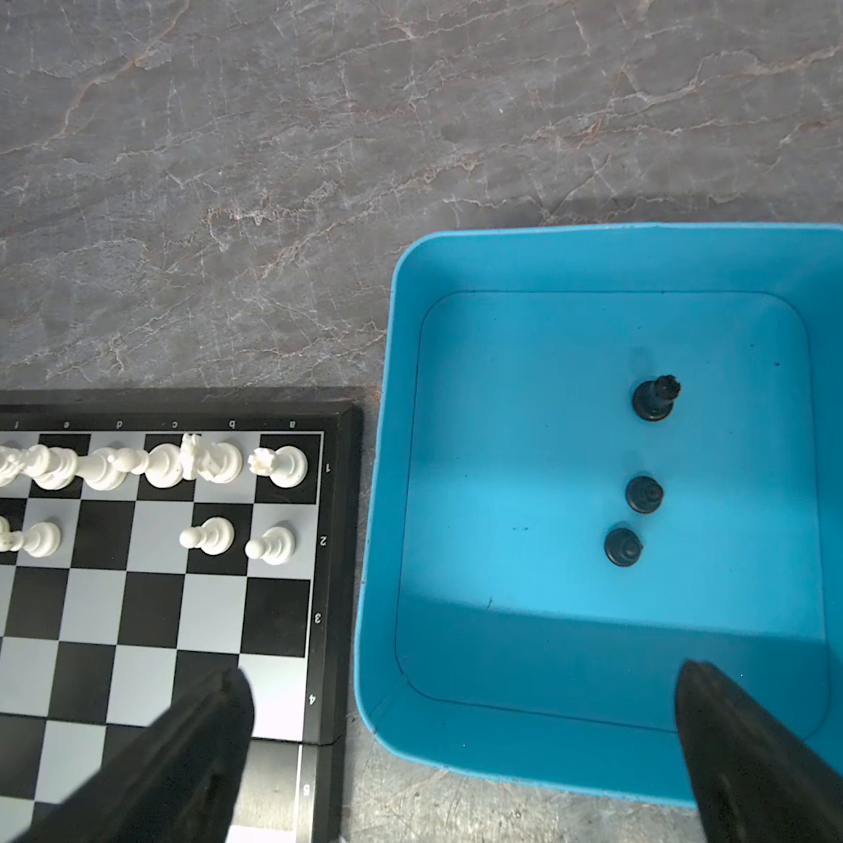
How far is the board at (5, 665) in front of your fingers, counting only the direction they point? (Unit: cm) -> 9.4 centimetres.
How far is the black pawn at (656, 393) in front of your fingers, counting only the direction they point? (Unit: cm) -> 11.8 centimetres.
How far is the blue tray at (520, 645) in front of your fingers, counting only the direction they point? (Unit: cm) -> 8.3 centimetres.
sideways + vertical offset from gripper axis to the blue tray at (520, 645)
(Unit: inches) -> Right 1.1 inches / down 3.6 inches.
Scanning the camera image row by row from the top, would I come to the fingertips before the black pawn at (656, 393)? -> No.
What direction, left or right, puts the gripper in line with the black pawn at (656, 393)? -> Right.
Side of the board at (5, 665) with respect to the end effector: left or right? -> Left.
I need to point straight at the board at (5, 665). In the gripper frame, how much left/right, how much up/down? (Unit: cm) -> Left 21.8 centimetres / down 11.6 centimetres.
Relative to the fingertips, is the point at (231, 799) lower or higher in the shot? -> Lower.
